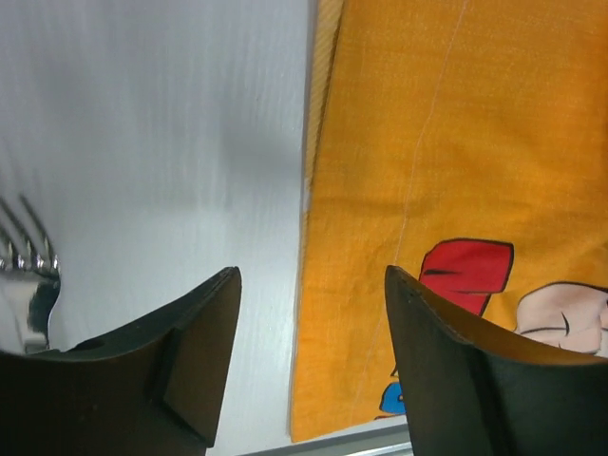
Which way must the metal utensil at pixel (28, 258) move to reach the cloth at pixel (461, 165), left or right?
=> right
relative to the cloth at pixel (461, 165), is the metal utensil at pixel (28, 258) down or up in the photo
=> down
Would advancing the gripper 10 cm along its pointing direction carry the fingertips beyond the point level with the cloth at pixel (461, 165)? Yes or no?
=> yes
